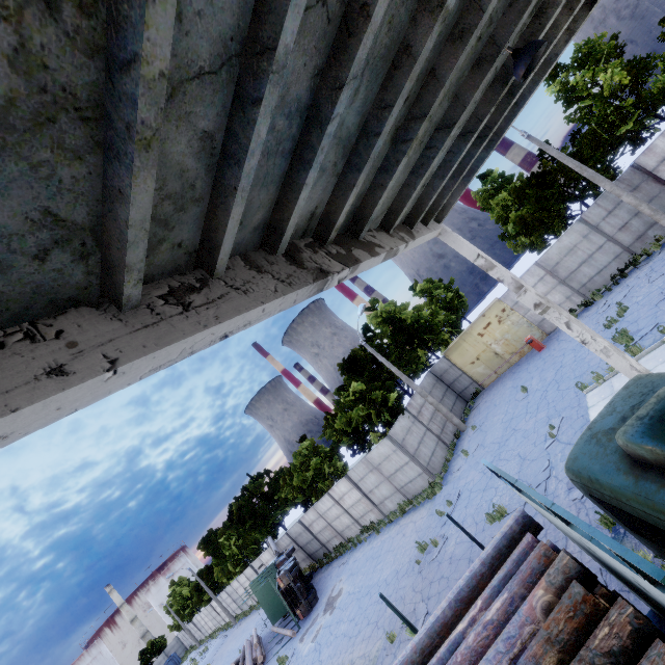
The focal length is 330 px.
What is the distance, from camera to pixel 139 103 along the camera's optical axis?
176 centimetres

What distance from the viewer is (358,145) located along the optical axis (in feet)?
14.4

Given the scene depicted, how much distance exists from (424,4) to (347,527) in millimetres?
27779

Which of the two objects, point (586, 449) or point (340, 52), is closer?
point (340, 52)

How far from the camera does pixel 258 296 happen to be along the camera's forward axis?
359cm

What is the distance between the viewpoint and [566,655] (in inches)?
107

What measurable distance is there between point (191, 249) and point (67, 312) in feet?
4.07

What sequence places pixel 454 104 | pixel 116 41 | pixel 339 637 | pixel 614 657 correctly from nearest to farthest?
1. pixel 116 41
2. pixel 614 657
3. pixel 454 104
4. pixel 339 637

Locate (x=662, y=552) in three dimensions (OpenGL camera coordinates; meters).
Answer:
(3.73, -2.48, -3.76)

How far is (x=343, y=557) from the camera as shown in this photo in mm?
23656

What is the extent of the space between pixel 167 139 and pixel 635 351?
15.1m

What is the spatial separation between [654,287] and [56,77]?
772 inches

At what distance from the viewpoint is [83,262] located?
2436 mm

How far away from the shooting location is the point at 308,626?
1975cm

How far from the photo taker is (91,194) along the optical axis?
217 cm

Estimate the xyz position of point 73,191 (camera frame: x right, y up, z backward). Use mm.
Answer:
(-1608, 873, -2062)

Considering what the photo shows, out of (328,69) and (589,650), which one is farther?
(328,69)

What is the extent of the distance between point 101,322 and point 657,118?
94.3 feet

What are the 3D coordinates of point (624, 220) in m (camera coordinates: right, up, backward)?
(15.15, 5.78, -17.22)

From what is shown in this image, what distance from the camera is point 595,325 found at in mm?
16250

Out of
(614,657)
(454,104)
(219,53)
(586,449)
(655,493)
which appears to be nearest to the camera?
(219,53)

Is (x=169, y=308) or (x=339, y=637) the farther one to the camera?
(x=339, y=637)

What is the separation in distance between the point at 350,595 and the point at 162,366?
801 inches
